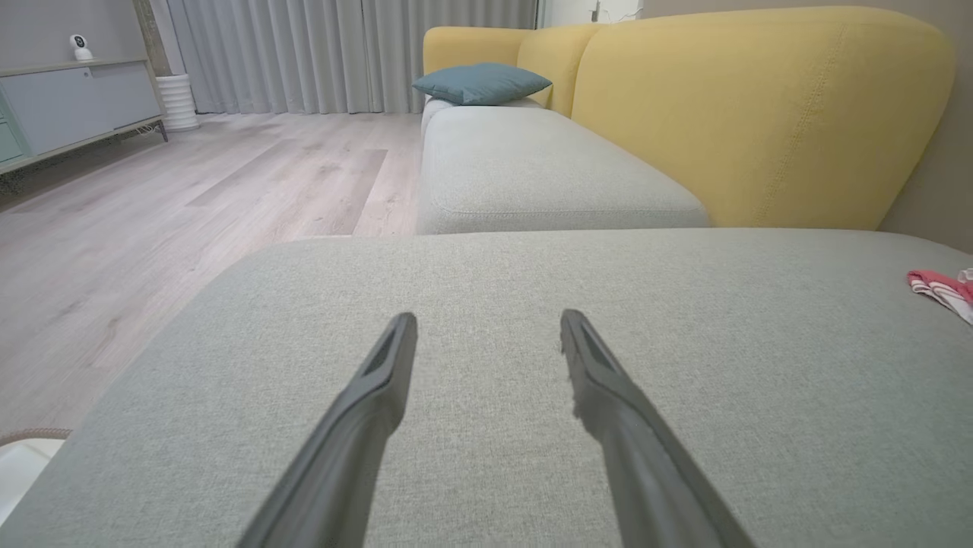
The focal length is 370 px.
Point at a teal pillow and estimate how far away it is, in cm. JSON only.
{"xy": [488, 82], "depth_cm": 159.1}
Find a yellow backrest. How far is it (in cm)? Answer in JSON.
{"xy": [778, 103], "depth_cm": 60.1}
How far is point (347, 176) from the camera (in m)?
1.838
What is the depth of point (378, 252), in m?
0.442
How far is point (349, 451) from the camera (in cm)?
6.5
